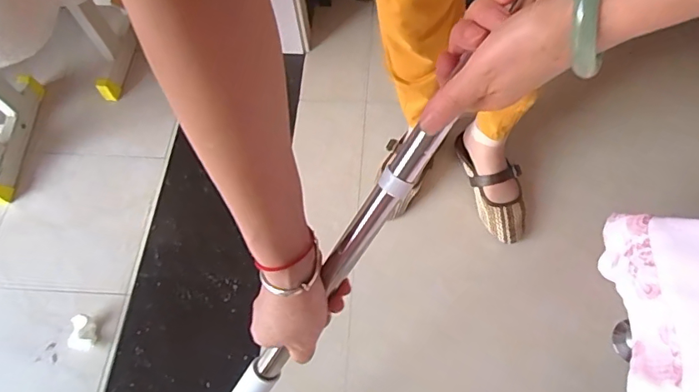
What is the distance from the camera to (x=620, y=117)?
1.02 m

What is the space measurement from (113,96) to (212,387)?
0.68 metres

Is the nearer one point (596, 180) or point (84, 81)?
point (596, 180)

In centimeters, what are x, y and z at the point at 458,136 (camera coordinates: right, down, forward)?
(22.0, -12.0, 95.5)

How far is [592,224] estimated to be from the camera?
917 mm

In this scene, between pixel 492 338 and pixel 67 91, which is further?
pixel 67 91

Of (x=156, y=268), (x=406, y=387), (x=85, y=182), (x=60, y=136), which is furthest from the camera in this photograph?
(x=60, y=136)

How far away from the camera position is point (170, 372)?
0.84m

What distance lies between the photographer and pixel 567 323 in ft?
2.77

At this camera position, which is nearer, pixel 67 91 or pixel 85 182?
pixel 85 182

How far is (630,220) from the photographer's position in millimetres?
664

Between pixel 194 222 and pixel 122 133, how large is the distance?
0.997ft

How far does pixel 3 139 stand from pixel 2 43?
0.41 metres

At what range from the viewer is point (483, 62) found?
27.5cm

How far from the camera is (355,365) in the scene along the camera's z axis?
2.732 feet

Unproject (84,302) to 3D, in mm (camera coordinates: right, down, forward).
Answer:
(-488, 197, 928)

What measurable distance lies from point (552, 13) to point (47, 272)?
3.335 feet

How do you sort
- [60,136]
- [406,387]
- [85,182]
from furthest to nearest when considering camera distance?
[60,136], [85,182], [406,387]

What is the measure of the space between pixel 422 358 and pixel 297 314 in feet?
1.77

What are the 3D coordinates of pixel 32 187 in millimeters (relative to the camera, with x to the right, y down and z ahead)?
(-656, -18, 1042)

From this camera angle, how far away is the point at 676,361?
547 mm

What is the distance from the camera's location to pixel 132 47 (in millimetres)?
1174

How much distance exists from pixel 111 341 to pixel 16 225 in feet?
1.09
